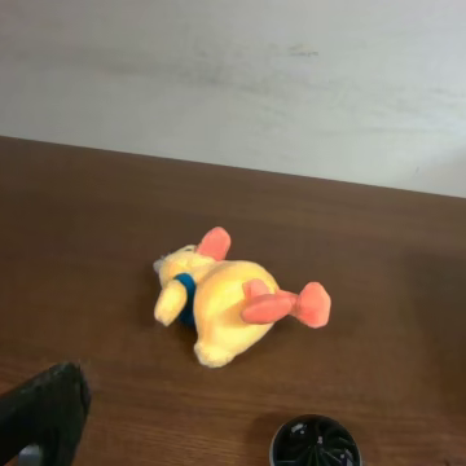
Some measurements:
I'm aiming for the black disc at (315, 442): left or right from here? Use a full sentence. With the gripper as reference, the black disc at (315, 442) sits to the right.
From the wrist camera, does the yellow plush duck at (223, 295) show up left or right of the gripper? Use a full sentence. To bring the tool in line with the yellow plush duck at (223, 295), nudge it left.
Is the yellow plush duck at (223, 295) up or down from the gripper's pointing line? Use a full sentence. For pointing at the yellow plush duck at (223, 295), the required vertical shift in the tool frame is down.
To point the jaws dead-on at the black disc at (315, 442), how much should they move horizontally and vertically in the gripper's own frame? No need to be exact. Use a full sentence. Aligning the claw with the black disc at (315, 442) in the gripper frame takes 2 centimetres right and 14 centimetres down.
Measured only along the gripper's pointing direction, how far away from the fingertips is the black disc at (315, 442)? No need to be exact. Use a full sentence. Along where the gripper points, the separation between its tips and the black disc at (315, 442) is 9 centimetres.
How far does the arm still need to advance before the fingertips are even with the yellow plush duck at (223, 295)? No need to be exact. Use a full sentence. For the fingertips to be even with the yellow plush duck at (223, 295), the arm must advance 18 centimetres.
